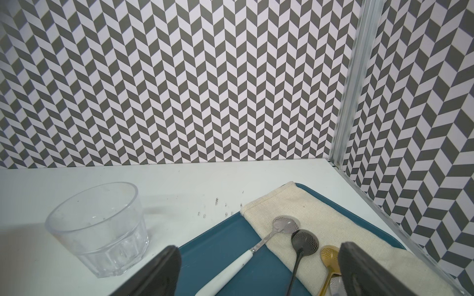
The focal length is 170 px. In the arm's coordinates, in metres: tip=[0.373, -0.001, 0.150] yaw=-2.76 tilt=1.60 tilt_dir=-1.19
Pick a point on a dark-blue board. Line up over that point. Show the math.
Dark-blue board: pixel (216, 248)
Where the gripper would land: below the image
Gap right in the image ≈ -0.045 m
Gap up in the image ≈ 0.102 m
Image right, in the arm's axes = (cos(yaw), sin(yaw)) = (cos(-2.76), sin(-2.76)) = (-0.928, -0.372)
Image up, in the arm's axes = (-sin(yaw), cos(yaw)) = (0.372, -0.928)
Move = gap right · image right + gap up · image up = -0.045 · (-0.928, -0.372) + 0.102 · (0.372, -0.928) = (0.080, -0.078) m
Target = tip + move = (0.373, -0.001) + (0.080, -0.078) = (0.453, -0.079) m
Length of the move = √(0.080² + (-0.078)²) = 0.112 m
Lined up to begin with (within 0.02 m)? 0.112 ≥ 0.02, so no
